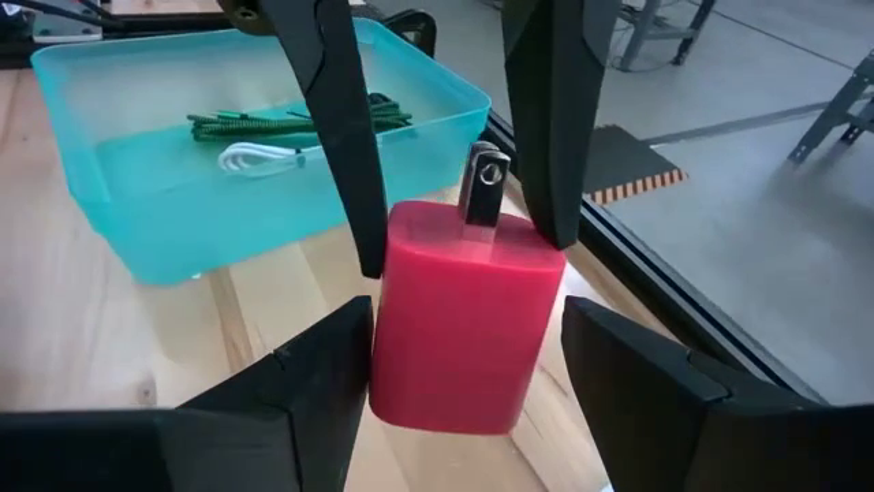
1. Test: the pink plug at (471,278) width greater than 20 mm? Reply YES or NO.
YES
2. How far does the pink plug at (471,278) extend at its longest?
About 59 mm
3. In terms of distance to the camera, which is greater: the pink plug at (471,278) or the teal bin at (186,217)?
The teal bin
